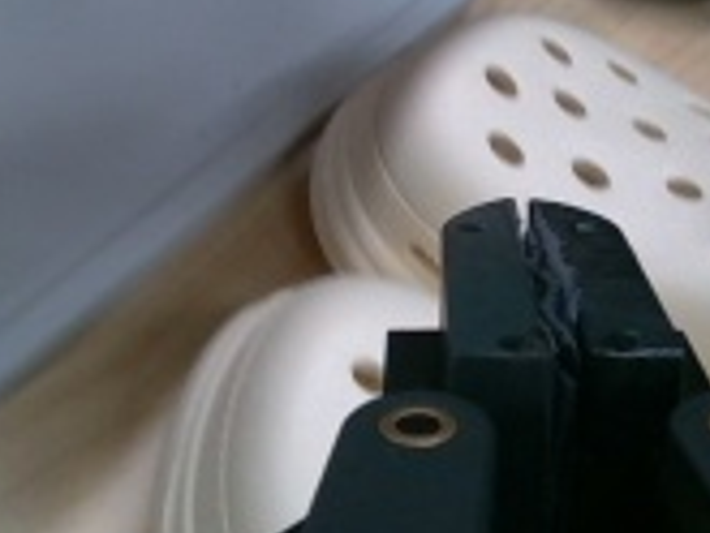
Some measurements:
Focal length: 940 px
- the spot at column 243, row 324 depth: 21.7 centimeters
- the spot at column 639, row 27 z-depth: 34.5 centimeters
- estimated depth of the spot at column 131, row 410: 23.8 centimeters
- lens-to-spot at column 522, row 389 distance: 7.7 centimeters
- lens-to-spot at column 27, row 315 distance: 23.1 centimeters
